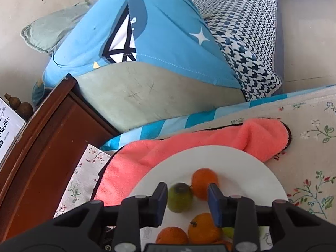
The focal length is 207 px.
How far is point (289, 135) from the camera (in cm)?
19.9
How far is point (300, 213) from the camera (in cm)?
7.2
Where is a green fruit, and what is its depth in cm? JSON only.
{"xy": [179, 197], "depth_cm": 19.4}
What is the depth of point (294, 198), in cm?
16.3
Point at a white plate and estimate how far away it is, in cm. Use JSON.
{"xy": [246, 163], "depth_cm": 19.0}
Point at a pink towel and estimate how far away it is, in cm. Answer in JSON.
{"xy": [144, 163], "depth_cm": 27.9}
